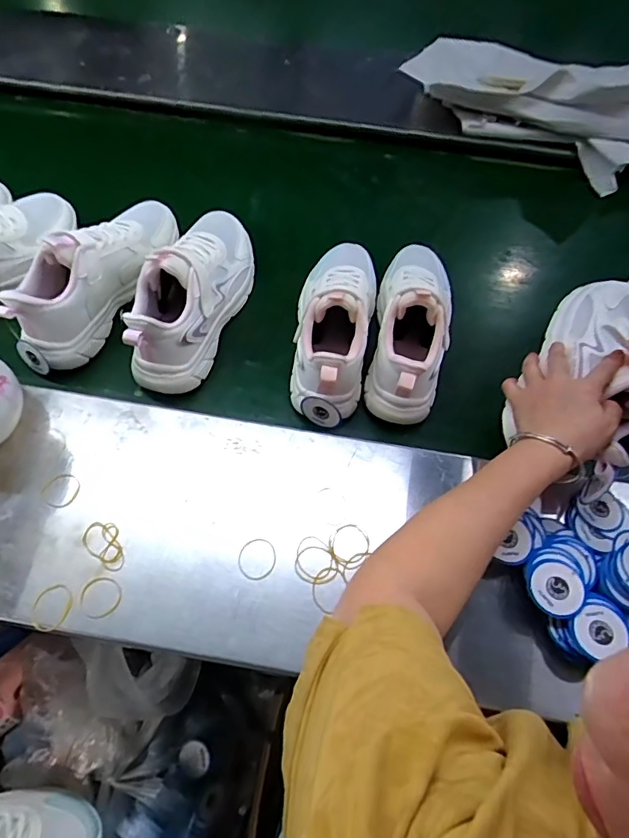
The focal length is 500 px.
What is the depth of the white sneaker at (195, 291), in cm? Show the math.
Edge pixels: (231, 213), (140, 386)
True size across the view ≈ 23.9 cm
Size in the image = √((231 − 140)² + (386 − 213)²) = 195 px
Depth = focal length × true size ÷ size in the image = 500 × 23.9 ÷ 195 = 61.3 cm
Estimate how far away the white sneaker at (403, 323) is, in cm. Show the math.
Edge pixels: (423, 245), (396, 424)
True size across the view ≈ 21.2 cm
Size in the image = √((423 − 396)² + (424 − 245)²) = 181 px
Depth = focal length × true size ÷ size in the image = 500 × 21.2 ÷ 181 = 58.6 cm
